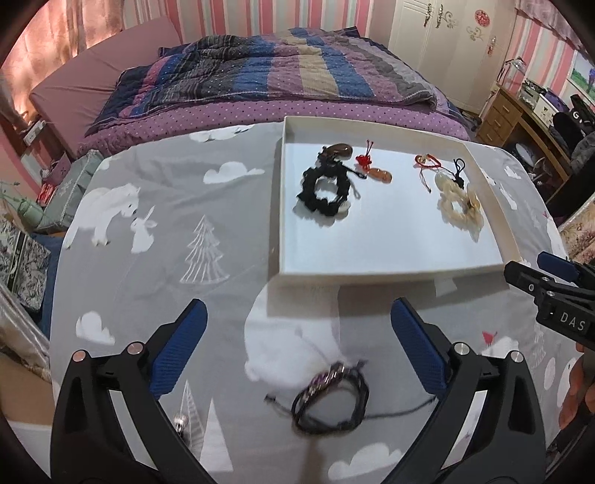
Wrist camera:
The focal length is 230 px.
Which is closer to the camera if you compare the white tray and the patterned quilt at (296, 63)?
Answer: The white tray.
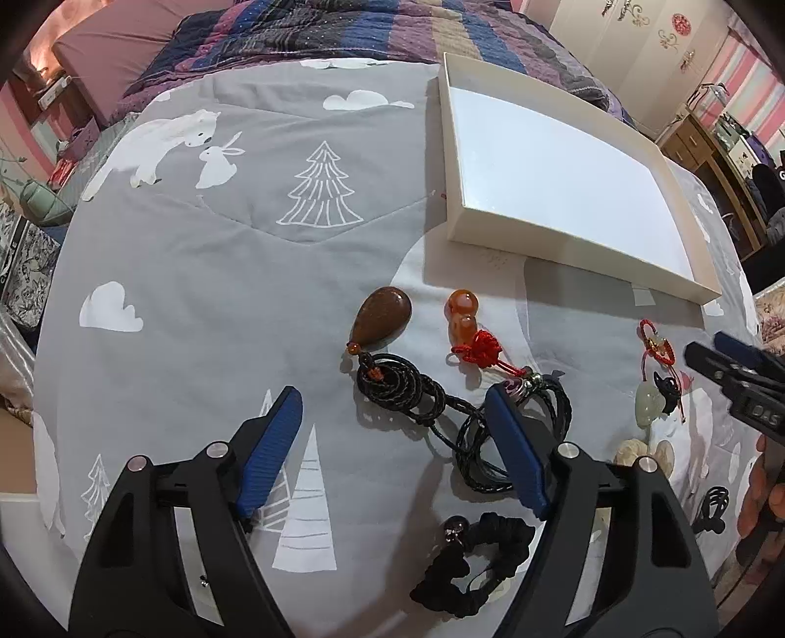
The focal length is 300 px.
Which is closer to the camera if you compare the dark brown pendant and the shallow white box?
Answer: The dark brown pendant.
